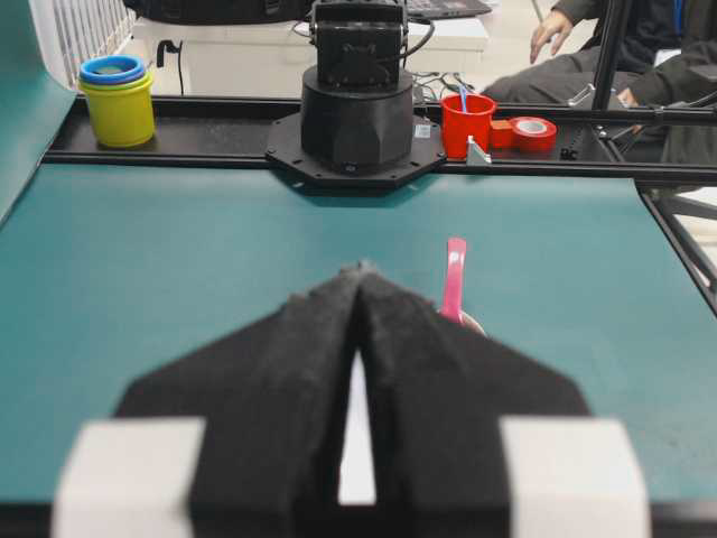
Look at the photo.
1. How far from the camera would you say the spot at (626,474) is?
6.1 cm.
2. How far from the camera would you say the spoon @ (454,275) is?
52.3 cm.
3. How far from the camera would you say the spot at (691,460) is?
48.9 cm.
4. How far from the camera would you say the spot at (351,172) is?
77.7 cm.
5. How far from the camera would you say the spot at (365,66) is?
74.9 cm.
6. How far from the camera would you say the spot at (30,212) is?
72.8 cm.
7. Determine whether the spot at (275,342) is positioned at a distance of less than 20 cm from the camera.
Yes.
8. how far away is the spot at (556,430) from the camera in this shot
6.4 cm.
